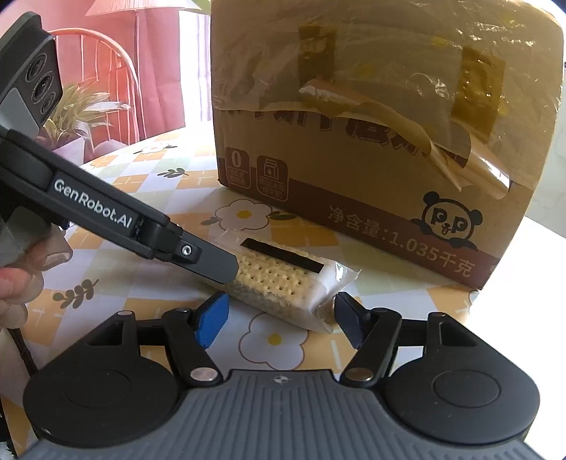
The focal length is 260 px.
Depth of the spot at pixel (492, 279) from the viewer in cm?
Roughly 18.3cm.

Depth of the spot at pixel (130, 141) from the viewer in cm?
Roughly 50.5cm.

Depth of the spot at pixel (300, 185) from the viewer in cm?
Roughly 24.6cm.

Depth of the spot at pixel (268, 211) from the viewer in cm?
Roughly 27.1cm.

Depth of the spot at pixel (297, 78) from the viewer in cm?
Roughly 18.7cm.

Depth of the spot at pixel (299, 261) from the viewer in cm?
Roughly 15.1cm.

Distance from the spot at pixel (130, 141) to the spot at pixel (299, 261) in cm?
Roughly 55.1cm.

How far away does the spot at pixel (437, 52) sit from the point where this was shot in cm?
Roughly 12.0cm.

